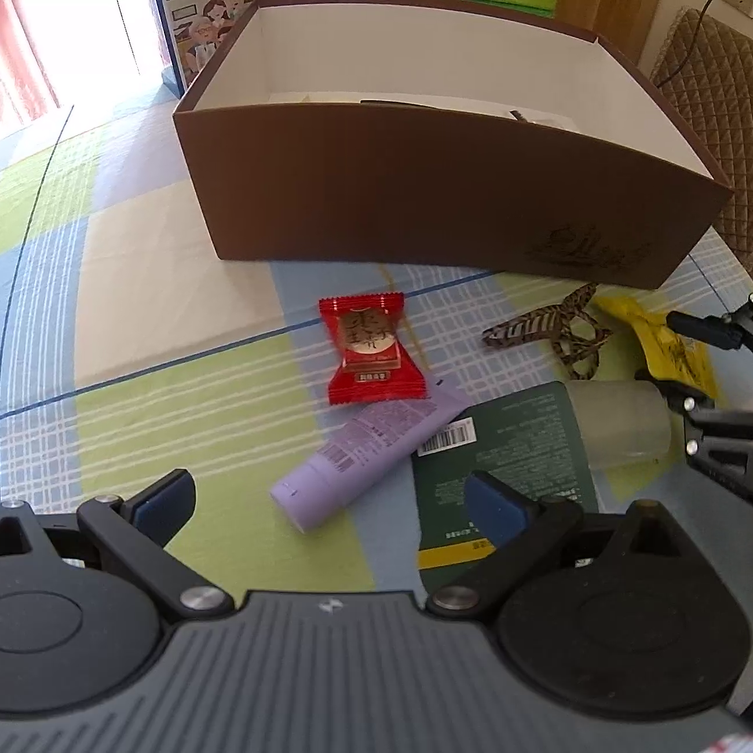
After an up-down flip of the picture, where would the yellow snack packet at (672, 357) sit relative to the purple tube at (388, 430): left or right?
Right
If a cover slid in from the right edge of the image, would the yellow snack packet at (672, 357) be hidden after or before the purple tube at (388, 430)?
Before
